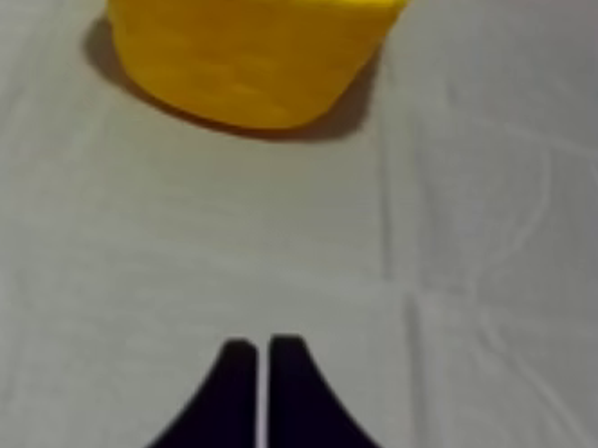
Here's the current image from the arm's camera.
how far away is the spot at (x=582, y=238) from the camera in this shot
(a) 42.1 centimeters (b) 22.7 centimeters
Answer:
a
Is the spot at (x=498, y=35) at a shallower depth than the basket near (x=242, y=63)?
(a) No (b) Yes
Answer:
a
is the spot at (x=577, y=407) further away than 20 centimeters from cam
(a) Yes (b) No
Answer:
a
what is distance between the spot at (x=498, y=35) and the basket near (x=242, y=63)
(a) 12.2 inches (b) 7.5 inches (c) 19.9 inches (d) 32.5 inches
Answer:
a
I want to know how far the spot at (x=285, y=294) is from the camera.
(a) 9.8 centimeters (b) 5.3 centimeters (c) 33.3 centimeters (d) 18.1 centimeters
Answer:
c
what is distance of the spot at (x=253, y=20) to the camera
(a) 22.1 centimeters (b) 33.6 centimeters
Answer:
b
